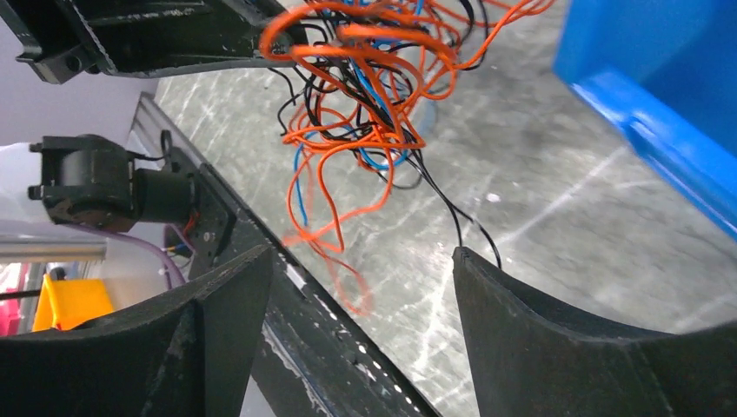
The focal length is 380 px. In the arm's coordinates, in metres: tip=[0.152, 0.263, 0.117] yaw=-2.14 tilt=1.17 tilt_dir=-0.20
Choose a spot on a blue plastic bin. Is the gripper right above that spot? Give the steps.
Blue plastic bin: at (646, 61)
Spot straight below the gripper: (482, 259)
Offset right in the picture ≈ 0.093 m
Offset up in the picture ≈ 0.083 m
Picture right, in the arm's axes = (cos(yaw), sin(yaw)) = (cos(-2.14), sin(-2.14)) = (-0.539, -0.842)
Picture up, in the arm's axes = (-sin(yaw), cos(yaw)) = (0.842, -0.539)
Move = offset right × picture right + offset up × picture up = 0.093 × (-0.539, -0.842) + 0.083 × (0.842, -0.539) = (0.020, -0.123) m
Target = tip + move = (0.152, 0.263) + (0.020, -0.123) = (0.172, 0.140) m
Length of the move = √(0.020² + (-0.123)²) = 0.125 m
Lined up (within 0.02 m)? 0.125 ≥ 0.02, so no
